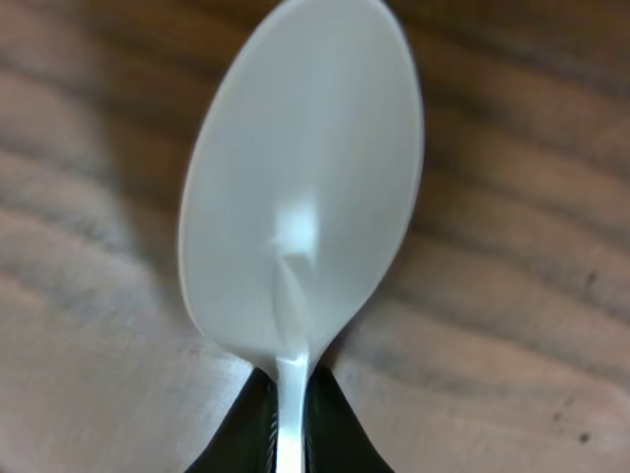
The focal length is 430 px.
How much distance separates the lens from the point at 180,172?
7.0cm

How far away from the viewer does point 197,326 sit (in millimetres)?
88

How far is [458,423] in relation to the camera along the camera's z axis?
112 millimetres

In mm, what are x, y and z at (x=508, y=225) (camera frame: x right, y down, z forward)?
(35, -2, 79)

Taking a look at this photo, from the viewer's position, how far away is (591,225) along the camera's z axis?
0.264 feet

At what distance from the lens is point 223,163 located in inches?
2.65

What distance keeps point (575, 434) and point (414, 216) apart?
3.35 inches

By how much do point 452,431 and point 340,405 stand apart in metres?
0.055

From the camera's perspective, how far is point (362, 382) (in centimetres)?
10.1

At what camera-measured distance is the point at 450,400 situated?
10.6 centimetres

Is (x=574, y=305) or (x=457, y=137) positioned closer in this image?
(x=457, y=137)

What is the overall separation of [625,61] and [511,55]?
0.056 feet

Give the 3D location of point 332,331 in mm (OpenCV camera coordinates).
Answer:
(3, 19, 86)

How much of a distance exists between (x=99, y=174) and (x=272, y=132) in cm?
3.1

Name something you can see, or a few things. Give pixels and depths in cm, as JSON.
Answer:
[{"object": "white spoon", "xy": [303, 197], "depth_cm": 6.9}]

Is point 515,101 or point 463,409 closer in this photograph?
point 515,101

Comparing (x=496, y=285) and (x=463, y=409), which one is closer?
(x=496, y=285)

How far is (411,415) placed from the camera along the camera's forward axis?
0.356 feet
